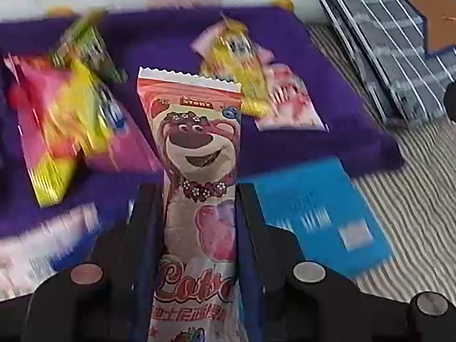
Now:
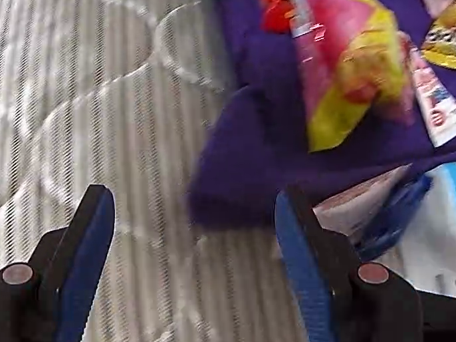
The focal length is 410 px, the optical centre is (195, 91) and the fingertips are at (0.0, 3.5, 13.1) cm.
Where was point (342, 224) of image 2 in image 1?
[17, 258]
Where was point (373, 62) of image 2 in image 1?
[72, 125]
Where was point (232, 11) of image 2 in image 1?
out of view
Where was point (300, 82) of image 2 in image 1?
[22, 148]
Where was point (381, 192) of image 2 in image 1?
[65, 231]
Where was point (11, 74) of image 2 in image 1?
out of view
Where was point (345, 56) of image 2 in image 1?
[48, 123]
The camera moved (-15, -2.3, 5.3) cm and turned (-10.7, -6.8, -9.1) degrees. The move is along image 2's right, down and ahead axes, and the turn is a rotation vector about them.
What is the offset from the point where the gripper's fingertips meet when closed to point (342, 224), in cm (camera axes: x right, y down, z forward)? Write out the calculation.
Match in image 1: (17, 258)
Lens distortion: too large to triangulate
Depth by eye ~ 17.7 cm
Right of the camera ~ 7.0 cm
Down from the camera ~ 6.3 cm
From the fingertips = (right, down, depth) - fingertips = (7.0, 6.3, 17.7) - (0.0, 3.5, 13.1) = (7.0, 2.8, 4.6) cm
Would closing now pinch that exact spot? no
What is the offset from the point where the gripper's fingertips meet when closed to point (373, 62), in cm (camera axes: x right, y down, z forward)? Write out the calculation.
Match in image 1: (72, 125)
Lens distortion: too large to triangulate
Depth by eye ~ 21.2 cm
Right of the camera ~ 9.9 cm
Down from the camera ~ -1.6 cm
From the fingertips = (right, down, depth) - fingertips = (9.9, -1.6, 21.2) - (0.0, 3.5, 13.1) = (9.9, -5.1, 8.1) cm
Would closing now pinch that exact spot? no
